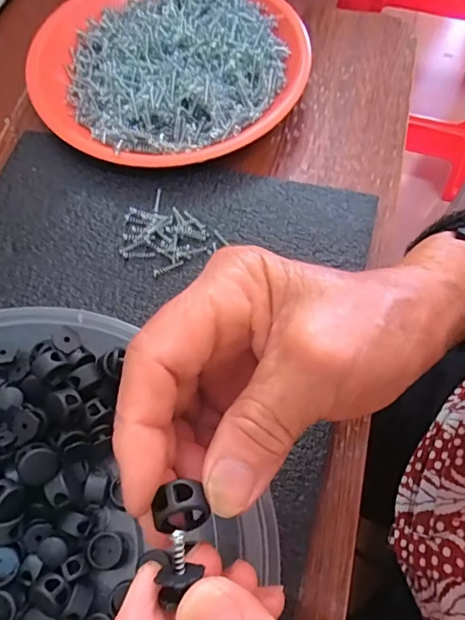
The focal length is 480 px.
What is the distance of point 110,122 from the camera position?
33.7cm

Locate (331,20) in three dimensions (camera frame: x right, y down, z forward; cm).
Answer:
(8.1, -23.2, 40.9)

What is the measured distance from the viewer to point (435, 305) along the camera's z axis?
0.166 metres

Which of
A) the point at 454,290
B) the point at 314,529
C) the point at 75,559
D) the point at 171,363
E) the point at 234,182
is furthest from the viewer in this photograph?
the point at 234,182

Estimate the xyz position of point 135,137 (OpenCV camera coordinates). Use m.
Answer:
(-0.064, -0.113, 0.334)

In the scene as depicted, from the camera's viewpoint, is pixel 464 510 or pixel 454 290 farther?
pixel 464 510

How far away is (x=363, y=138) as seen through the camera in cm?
35.7

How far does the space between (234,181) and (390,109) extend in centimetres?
13.7

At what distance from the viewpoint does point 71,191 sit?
1.084 ft

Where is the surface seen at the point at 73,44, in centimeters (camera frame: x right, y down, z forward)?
(-11.8, -19.6, 38.4)

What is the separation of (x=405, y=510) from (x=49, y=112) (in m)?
0.368

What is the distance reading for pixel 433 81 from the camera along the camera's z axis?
1.079 metres

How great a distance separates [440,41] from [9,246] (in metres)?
1.129

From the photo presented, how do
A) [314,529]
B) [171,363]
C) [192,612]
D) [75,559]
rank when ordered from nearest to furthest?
[192,612] < [171,363] < [75,559] < [314,529]

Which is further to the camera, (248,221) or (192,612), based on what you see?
(248,221)

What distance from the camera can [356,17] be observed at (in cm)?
41.2

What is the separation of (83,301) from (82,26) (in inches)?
8.97

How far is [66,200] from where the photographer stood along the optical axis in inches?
12.89

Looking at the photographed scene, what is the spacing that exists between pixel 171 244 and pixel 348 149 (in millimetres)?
148

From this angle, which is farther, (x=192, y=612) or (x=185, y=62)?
(x=185, y=62)

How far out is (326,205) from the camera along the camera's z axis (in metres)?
0.316

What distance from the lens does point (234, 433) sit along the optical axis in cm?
15.1

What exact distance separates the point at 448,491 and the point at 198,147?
273mm
